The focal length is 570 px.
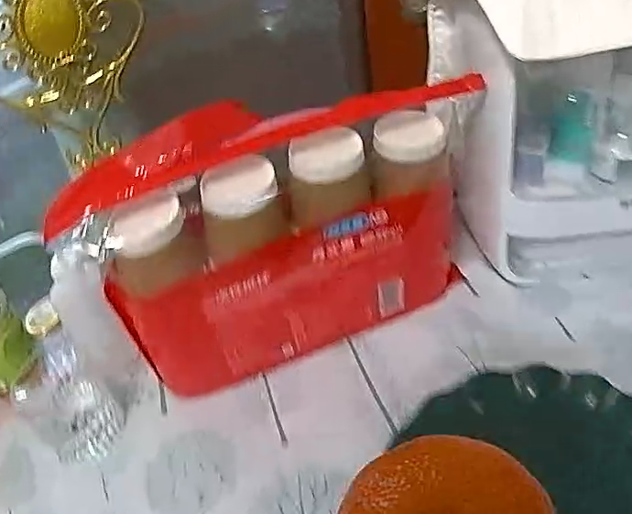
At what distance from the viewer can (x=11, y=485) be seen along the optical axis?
1.517 ft

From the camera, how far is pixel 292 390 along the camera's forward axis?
0.479 metres

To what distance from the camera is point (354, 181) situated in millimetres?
411

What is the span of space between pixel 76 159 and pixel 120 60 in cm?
11.6

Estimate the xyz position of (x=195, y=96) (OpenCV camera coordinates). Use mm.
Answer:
(-129, -171, 568)

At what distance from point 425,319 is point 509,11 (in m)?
0.287

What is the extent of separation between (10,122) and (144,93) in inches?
5.70

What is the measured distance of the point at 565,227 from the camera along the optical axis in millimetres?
462

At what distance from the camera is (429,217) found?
0.451 meters

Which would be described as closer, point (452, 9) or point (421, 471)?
point (421, 471)

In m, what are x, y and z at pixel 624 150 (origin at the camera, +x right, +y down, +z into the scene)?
(0.260, -0.108, 0.440)

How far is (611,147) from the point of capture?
0.442 metres

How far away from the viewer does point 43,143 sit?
1.784 ft

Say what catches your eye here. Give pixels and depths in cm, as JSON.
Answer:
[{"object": "dark green scalloped plate", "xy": [623, 457], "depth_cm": 35.0}, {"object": "white covered appliance", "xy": [600, 110], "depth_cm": 43.2}]

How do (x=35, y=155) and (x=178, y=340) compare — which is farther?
(x=35, y=155)

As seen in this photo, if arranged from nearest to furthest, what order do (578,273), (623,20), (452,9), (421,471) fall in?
(421,471) < (623,20) < (452,9) < (578,273)

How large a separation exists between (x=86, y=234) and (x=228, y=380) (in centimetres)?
19.2

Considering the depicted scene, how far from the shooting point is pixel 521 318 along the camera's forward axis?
0.494m
